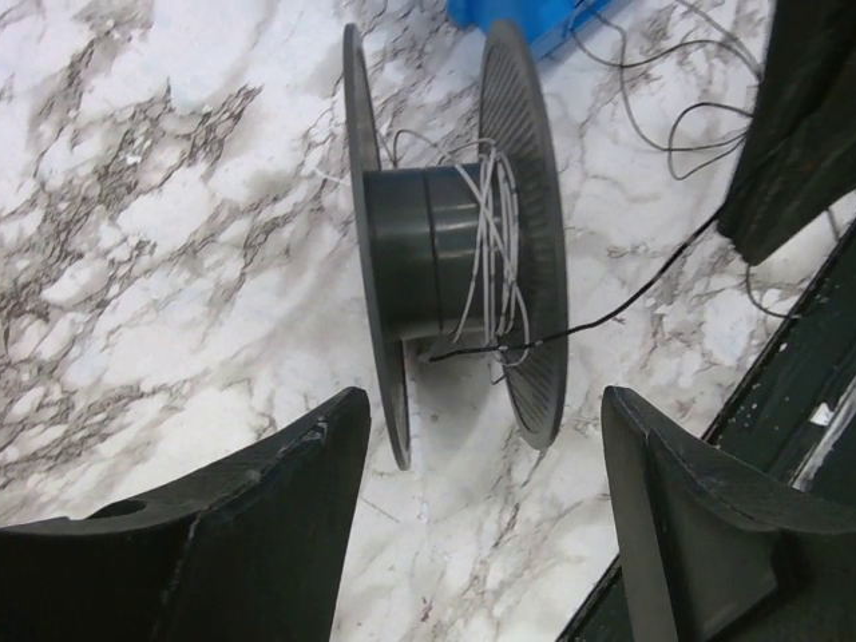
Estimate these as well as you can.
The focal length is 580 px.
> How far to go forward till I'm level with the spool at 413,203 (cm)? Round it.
11 centimetres
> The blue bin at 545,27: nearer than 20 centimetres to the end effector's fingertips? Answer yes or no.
No
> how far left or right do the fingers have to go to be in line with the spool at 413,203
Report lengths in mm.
35 millimetres to the left
